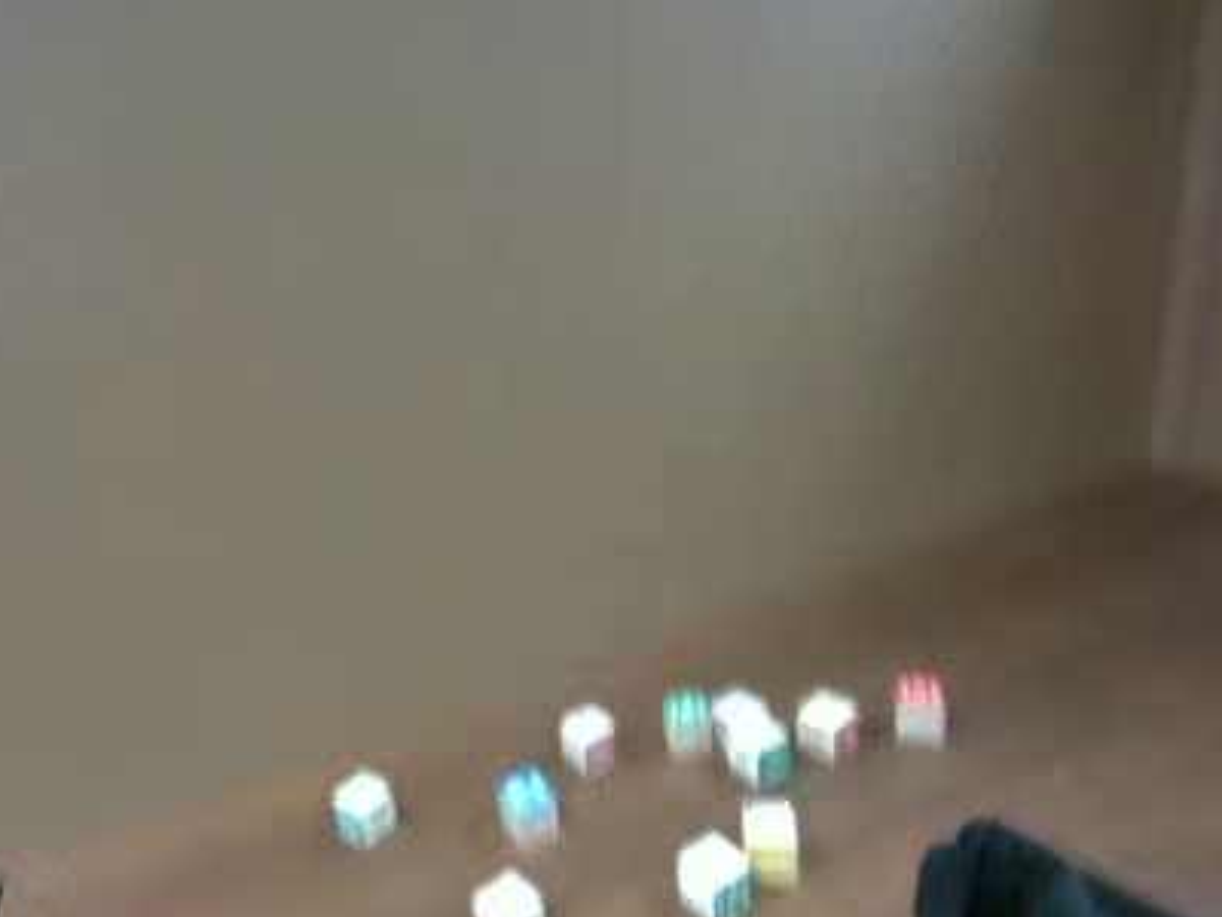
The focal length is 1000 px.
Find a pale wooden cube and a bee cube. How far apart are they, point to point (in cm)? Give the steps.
Pale wooden cube: pixel (511, 915), depth: about 54.9 cm
Bee cube: pixel (716, 872), depth: about 55.2 cm
Offset across the image: about 11.7 cm
Depth offset = 55.2 - 54.9 = 0.3 cm
Total distance = sqrt(offset across the image^2 + depth offset^2) = sqrt(11.7^2 + 0.3^2) = 11.7 cm
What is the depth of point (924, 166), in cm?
80.3
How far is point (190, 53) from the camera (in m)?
0.573
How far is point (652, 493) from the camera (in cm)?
80.5
